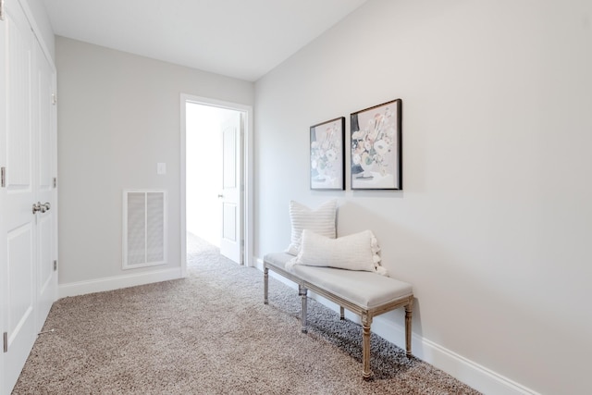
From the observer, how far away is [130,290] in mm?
2770

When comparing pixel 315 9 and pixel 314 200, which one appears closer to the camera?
pixel 315 9

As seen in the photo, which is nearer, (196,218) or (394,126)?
(394,126)

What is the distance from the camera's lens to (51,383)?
1458 mm

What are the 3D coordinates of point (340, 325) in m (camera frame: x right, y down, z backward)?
(0.33, 0.94, -2.11)

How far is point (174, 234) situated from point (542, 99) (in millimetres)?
3157

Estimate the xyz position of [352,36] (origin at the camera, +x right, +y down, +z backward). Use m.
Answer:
(0.43, -1.21, -2.15)

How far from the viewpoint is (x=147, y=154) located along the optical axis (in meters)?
2.97

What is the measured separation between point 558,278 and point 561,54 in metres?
0.94

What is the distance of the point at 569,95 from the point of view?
1161 millimetres

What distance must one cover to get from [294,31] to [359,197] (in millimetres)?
1524

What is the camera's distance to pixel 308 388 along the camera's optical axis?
144cm

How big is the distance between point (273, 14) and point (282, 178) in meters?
1.46

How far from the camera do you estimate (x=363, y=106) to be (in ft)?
6.75

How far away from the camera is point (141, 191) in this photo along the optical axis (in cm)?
294

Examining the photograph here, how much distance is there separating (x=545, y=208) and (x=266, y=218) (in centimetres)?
252

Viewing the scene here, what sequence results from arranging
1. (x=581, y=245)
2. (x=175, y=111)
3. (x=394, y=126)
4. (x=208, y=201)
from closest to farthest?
(x=581, y=245) < (x=394, y=126) < (x=175, y=111) < (x=208, y=201)

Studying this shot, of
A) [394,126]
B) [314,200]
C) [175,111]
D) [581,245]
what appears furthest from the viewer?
[175,111]

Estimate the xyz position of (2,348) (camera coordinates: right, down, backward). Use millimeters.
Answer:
(-1319, 677, -1285)

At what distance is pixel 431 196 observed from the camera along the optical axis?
5.45ft

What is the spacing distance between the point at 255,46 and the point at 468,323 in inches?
107

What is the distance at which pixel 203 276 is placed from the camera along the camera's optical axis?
10.5ft

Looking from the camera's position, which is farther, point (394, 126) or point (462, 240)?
point (394, 126)
